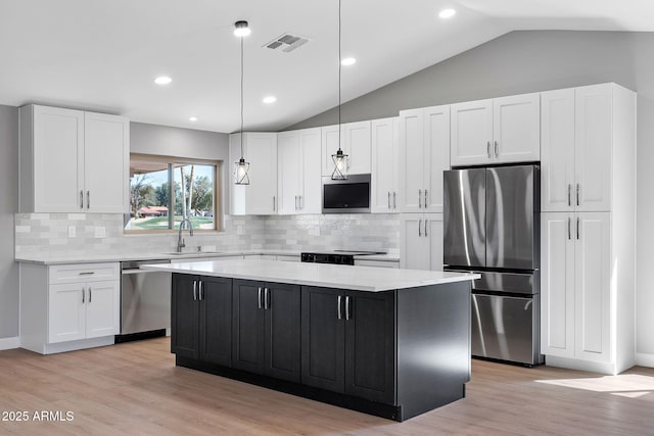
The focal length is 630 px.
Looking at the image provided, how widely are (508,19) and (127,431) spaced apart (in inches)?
183

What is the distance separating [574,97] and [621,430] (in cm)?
276

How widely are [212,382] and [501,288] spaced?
2.58m

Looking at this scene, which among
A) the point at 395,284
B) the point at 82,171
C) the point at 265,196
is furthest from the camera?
the point at 265,196

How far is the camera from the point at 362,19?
543 centimetres

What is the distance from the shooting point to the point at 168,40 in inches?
208

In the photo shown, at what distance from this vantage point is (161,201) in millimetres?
7520

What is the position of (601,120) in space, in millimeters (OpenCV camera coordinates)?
(2232, -790, 5086)

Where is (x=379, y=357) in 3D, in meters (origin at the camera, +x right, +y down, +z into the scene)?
(0.33, 0.87, 3.90)

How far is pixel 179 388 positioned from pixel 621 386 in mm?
3333

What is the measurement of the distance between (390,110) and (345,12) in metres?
1.99

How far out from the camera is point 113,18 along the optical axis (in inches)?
186

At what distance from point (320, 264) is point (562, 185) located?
2167 mm

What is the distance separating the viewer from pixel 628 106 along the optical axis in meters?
5.32

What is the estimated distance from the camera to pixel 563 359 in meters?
5.33

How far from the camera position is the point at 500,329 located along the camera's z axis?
547 cm

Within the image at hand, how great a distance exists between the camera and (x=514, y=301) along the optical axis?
539 cm

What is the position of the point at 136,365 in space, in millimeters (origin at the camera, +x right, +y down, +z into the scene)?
(-1663, 1284, 5457)

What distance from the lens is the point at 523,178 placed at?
5328mm

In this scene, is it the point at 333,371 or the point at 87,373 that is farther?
the point at 87,373

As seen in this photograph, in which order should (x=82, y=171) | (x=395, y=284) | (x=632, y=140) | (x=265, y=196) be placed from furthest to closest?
1. (x=265, y=196)
2. (x=82, y=171)
3. (x=632, y=140)
4. (x=395, y=284)

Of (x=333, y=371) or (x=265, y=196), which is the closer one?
(x=333, y=371)

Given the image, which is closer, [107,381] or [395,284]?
[395,284]
